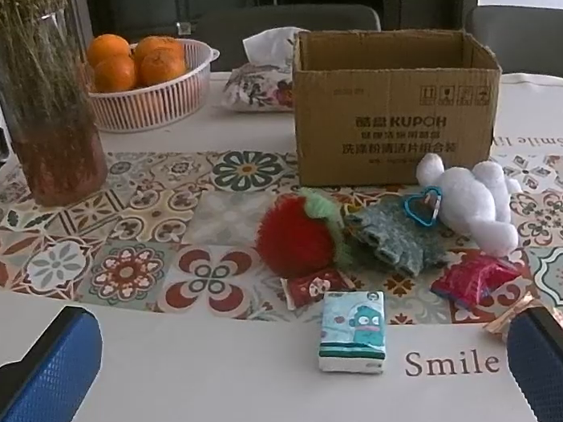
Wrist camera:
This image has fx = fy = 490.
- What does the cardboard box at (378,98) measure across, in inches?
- 9.0 inches
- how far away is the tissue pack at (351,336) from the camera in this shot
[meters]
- 0.378 meters
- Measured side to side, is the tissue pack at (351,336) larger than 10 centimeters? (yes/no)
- no
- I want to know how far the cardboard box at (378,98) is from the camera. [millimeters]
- 527 millimeters
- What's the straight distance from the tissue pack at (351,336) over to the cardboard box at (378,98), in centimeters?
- 26.2 centimeters
